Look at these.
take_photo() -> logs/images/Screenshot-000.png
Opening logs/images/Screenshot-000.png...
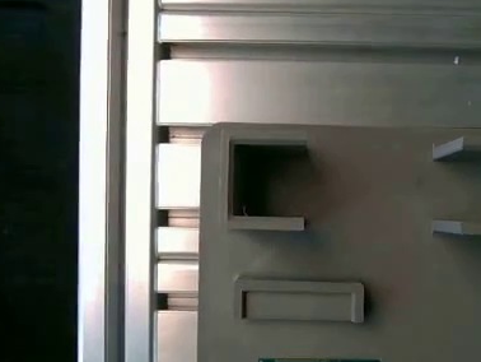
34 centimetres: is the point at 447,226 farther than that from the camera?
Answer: No.
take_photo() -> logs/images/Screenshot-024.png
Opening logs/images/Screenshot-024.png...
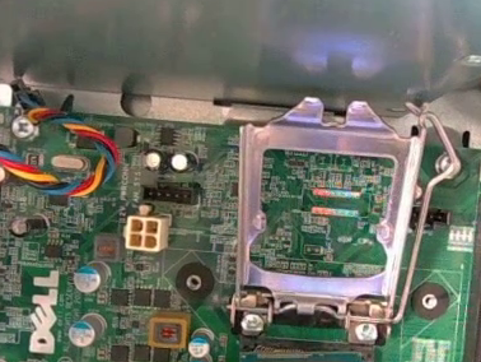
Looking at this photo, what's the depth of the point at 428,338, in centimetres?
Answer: 15.7 centimetres.
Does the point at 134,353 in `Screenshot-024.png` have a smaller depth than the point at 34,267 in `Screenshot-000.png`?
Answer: Yes.
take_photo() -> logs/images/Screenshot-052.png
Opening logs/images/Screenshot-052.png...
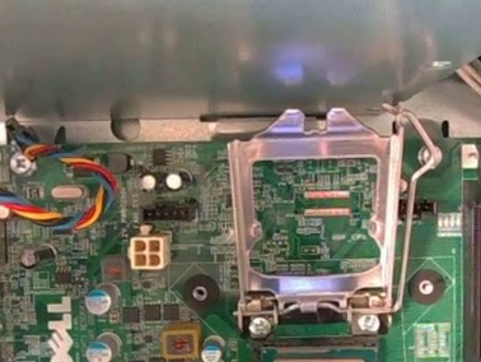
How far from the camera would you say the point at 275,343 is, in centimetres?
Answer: 16.1 centimetres.
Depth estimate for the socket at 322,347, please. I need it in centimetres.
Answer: 16.0 centimetres.
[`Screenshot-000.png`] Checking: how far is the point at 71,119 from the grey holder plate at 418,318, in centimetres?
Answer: 105.2 centimetres.
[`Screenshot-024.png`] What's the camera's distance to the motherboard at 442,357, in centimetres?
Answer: 15.6 centimetres.
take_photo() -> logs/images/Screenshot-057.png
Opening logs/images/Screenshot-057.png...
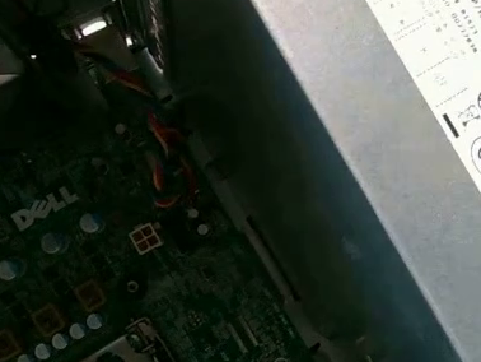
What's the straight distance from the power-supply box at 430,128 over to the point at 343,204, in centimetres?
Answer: 2.3 centimetres.
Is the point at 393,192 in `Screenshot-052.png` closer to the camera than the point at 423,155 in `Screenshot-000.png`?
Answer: Yes.
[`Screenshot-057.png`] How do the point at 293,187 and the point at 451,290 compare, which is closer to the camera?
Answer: The point at 451,290.
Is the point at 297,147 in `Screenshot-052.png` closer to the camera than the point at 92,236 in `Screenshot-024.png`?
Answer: Yes.
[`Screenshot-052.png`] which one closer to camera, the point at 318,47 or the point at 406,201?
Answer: The point at 318,47.
